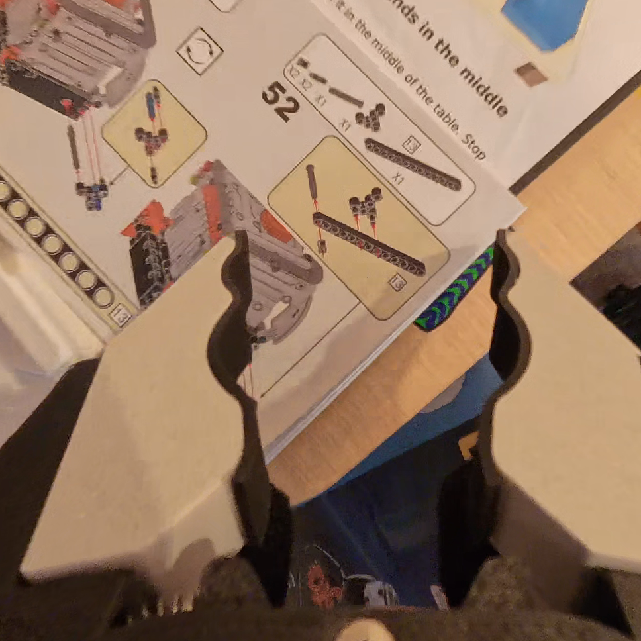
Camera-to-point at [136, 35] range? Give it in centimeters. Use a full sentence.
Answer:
The point at [136, 35] has a depth from the camera of 17.7 centimeters.
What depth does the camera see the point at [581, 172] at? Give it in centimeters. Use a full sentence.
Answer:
The image puts the point at [581, 172] at a depth of 15.7 centimeters.
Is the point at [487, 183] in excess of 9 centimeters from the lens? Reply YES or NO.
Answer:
YES
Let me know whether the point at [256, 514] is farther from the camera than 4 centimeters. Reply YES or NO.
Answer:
YES
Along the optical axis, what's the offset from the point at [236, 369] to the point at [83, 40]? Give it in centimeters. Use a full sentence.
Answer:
Seen from the camera, the point at [83, 40] lies further off than the point at [236, 369] by about 7.2 centimeters.
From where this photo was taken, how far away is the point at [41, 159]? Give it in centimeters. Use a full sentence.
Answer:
The camera is separated from the point at [41, 159] by 18.3 centimeters.
